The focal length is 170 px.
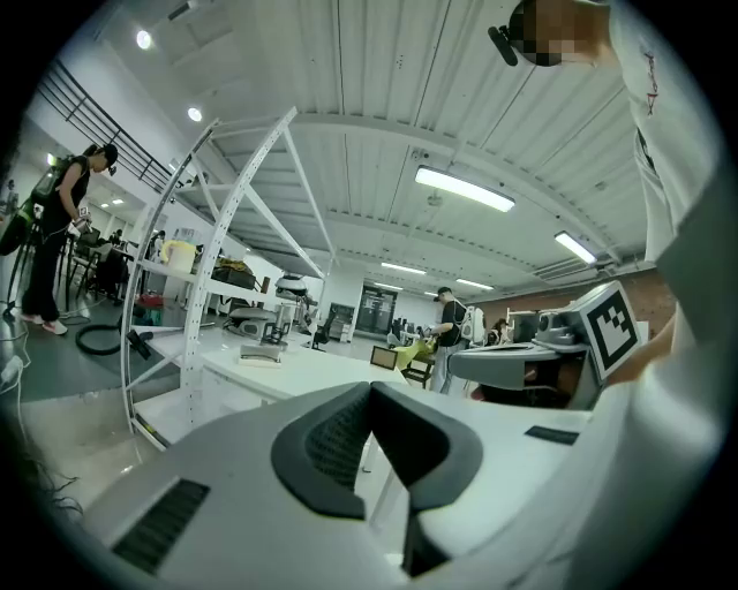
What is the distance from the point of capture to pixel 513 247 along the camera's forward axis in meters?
2.847

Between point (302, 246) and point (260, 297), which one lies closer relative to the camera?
point (260, 297)

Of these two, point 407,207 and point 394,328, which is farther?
point 394,328

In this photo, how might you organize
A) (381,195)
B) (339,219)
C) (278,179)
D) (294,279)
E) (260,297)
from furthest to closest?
(339,219) > (381,195) > (294,279) > (278,179) > (260,297)

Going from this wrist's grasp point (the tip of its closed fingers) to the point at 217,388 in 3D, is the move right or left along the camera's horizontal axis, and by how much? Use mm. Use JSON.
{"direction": "left", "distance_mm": 535}

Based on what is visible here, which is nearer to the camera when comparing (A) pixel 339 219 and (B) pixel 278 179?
(B) pixel 278 179

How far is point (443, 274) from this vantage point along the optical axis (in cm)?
455.5

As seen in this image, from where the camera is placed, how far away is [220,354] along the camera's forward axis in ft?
1.724

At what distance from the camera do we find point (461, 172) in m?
1.681

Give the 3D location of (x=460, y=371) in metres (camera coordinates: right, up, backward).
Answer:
(0.092, -0.078, -0.150)

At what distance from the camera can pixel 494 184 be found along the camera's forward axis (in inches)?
65.63

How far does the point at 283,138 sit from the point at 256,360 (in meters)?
1.074

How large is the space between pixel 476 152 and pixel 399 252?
3087 mm

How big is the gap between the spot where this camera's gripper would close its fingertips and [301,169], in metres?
1.282

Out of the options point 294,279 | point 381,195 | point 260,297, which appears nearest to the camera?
point 260,297

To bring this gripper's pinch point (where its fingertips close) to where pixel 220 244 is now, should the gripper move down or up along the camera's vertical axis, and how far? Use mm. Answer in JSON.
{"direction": "up", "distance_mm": 232}

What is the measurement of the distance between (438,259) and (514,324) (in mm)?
2597

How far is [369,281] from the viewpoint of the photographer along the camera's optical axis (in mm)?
4621

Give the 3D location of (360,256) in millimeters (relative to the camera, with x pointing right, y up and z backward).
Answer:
(-178, 970, -4568)

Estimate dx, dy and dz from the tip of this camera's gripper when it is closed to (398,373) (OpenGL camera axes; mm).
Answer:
(161, -386, -770)

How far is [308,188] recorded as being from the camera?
1.142 meters

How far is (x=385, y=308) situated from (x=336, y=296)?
1336 mm

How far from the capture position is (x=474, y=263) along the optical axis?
3.868m

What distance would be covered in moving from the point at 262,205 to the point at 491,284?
5.564 metres

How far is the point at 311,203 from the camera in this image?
129.9cm

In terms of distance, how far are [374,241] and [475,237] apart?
2201 millimetres

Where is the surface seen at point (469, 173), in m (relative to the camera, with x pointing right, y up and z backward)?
(1.218, 1.417, -1.646)
